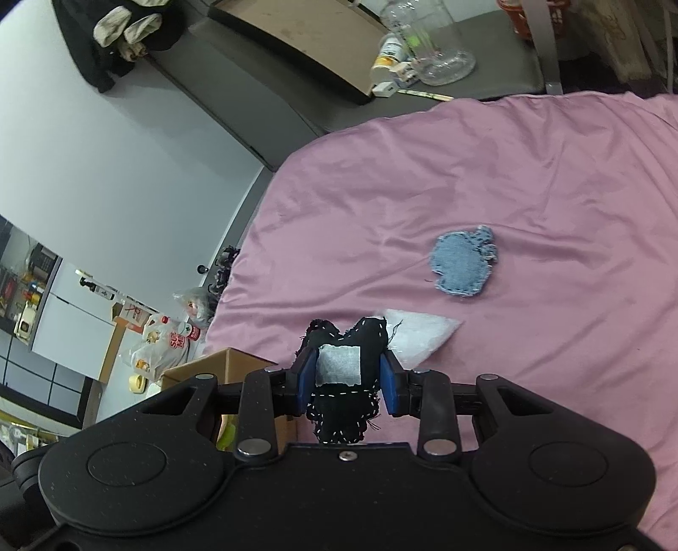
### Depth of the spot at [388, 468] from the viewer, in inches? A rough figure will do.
Approx. 2 in.

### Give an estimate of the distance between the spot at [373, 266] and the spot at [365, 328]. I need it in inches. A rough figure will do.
Approx. 8 in.

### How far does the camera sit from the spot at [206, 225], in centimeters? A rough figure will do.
Approx. 137 cm.

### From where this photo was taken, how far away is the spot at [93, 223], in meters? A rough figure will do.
Approx. 0.96 m.

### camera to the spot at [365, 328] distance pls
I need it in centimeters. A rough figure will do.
Approx. 14 cm.

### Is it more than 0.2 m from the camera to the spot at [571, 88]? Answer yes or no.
Yes.

